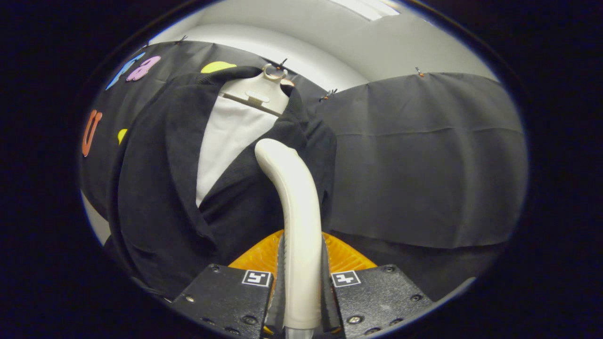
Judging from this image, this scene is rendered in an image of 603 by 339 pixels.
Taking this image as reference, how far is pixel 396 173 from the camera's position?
380 millimetres

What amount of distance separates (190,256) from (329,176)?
0.279 metres

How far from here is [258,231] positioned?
19.3cm

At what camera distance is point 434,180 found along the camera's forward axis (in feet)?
0.957

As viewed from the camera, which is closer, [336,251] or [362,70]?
[336,251]

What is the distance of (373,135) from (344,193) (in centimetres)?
24.8

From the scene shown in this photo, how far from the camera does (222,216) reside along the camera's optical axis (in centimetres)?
16.7

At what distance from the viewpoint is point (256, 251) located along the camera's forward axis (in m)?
0.097

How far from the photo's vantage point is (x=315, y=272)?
8.5 centimetres

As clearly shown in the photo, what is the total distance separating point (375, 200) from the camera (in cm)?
39.9

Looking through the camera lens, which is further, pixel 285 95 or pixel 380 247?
pixel 380 247

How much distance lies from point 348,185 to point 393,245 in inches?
9.87

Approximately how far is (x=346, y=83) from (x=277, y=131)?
123.8 centimetres

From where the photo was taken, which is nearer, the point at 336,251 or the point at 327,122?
the point at 336,251

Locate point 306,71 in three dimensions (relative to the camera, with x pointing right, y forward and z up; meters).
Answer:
(0.007, 0.783, 0.776)

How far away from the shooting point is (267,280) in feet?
0.193

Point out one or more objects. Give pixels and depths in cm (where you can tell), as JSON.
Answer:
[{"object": "jacket", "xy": [165, 189]}, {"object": "steamer handle", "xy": [297, 226], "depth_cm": 11.0}]

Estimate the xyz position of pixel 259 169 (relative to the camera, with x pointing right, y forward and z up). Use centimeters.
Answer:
(-5.8, 18.9, 0.9)
